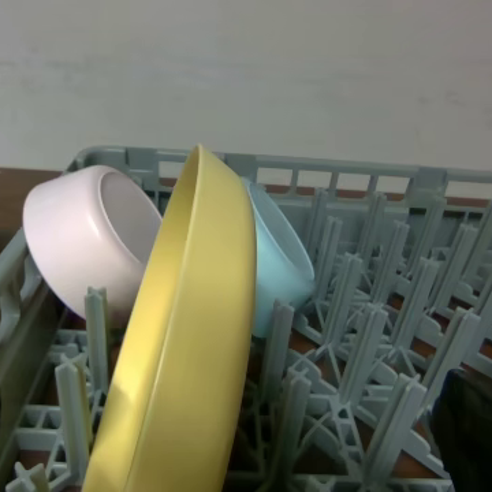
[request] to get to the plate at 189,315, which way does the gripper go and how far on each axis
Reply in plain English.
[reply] The fingertips will meet the plate at 189,315 after a gripper-frame move of 0.2 inches left, 0.8 inches up and 0.2 inches forward.
